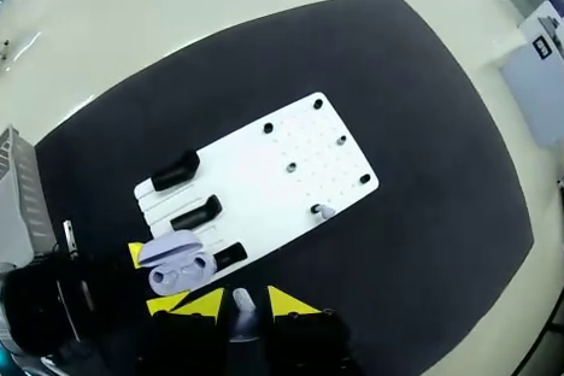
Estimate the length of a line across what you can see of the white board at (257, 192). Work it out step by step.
Physical size ≈ 15.8 cm
Endpoints: (226, 136), (286, 244)
Size in the image = sqrt((286 - 226)^2 + (244 - 136)^2) = 124 px
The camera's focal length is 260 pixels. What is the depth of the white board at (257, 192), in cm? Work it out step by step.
Depth = focal length * physical size / size in the image = 260 * 15.8 / 124 = 33.1 cm
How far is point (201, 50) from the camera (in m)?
0.357
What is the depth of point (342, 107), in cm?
33.7
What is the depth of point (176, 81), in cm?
34.8
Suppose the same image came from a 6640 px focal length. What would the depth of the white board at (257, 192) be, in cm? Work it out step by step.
Depth = focal length * physical size / size in the image = 6640 * 15.8 / 124 = 846.1 cm
